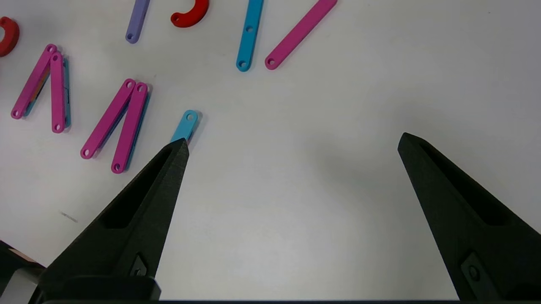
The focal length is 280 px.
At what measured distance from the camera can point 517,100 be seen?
0.957 ft

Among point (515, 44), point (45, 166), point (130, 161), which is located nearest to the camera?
point (515, 44)

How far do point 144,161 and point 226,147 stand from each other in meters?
0.118

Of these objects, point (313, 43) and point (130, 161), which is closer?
point (313, 43)

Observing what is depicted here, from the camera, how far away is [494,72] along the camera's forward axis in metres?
0.301

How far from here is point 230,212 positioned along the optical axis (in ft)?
1.090

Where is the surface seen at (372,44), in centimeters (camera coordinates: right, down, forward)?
(12.2, -13.6, 33.5)

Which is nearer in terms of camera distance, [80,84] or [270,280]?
[270,280]

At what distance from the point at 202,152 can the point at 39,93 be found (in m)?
0.303

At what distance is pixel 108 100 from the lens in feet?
1.314

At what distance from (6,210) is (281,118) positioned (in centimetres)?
42.8

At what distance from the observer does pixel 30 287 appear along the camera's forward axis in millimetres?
433

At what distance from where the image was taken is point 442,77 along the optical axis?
311 millimetres

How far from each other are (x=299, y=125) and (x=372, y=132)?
85mm

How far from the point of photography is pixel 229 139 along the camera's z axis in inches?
13.80

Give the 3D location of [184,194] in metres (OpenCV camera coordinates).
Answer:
(-0.111, 0.049, 0.349)

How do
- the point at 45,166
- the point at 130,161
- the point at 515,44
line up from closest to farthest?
the point at 515,44, the point at 130,161, the point at 45,166

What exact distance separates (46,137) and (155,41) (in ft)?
0.724

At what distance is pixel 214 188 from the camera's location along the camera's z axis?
0.343m

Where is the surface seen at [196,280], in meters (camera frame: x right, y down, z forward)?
(-0.091, 0.149, 0.326)

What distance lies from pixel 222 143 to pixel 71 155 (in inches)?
9.19

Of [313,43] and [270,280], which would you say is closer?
[270,280]

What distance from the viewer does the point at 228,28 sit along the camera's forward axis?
0.380 metres
